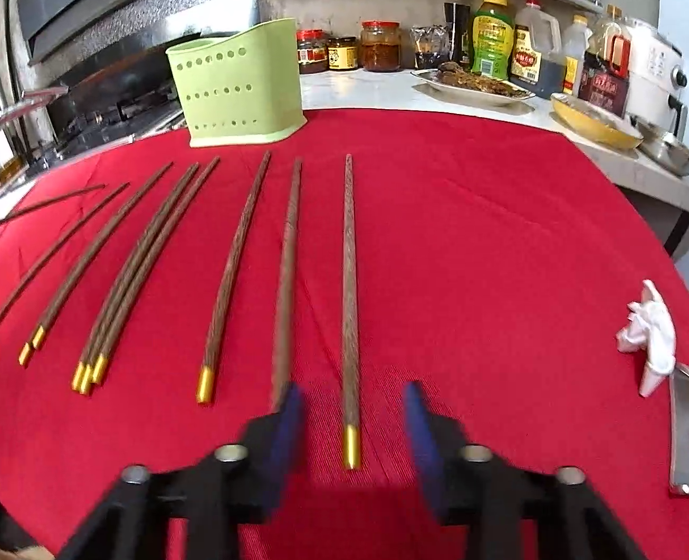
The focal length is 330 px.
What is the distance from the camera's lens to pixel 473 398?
0.124 metres

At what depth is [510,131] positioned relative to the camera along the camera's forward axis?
0.339m

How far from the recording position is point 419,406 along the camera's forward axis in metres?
0.099

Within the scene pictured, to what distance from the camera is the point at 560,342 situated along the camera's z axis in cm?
13.9

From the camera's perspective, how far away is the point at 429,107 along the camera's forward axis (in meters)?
0.410

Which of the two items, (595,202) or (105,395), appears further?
(595,202)

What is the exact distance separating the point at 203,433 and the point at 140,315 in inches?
3.58

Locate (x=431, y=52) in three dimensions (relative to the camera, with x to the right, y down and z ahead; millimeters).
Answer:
(191, -526, 591)

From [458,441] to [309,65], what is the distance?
2.638 ft

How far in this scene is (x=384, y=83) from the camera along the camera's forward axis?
54.3 cm

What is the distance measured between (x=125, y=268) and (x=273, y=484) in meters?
0.194

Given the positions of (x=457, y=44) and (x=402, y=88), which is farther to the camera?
(x=457, y=44)

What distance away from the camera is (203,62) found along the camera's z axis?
26.7cm

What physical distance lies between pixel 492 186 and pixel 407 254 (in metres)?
0.120

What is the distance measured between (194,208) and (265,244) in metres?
0.090

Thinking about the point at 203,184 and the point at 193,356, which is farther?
the point at 203,184

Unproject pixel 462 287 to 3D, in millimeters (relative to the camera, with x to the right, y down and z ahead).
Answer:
(63, 4, 167)

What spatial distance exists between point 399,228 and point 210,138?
0.908 ft

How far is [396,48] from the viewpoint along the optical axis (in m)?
0.601

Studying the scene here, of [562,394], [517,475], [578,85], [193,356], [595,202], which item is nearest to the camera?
[517,475]

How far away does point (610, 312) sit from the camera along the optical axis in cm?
14.8

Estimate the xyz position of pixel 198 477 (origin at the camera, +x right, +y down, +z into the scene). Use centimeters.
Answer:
(-3.5, 4.6, 6.1)

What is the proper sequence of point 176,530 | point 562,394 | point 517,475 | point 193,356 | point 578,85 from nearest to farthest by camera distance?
point 517,475, point 176,530, point 562,394, point 193,356, point 578,85
